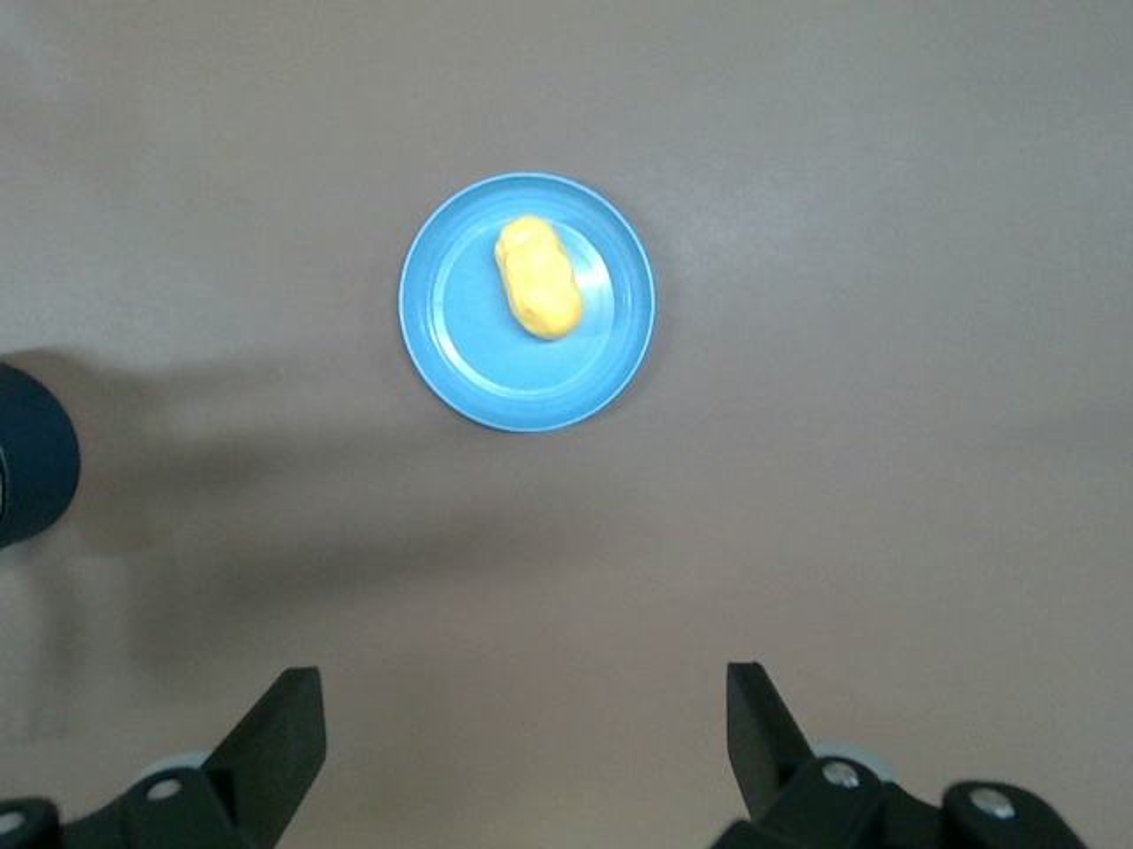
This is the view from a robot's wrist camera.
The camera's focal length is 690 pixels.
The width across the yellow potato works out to 51 mm.
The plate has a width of 198 mm.
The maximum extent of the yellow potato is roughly 93 mm.
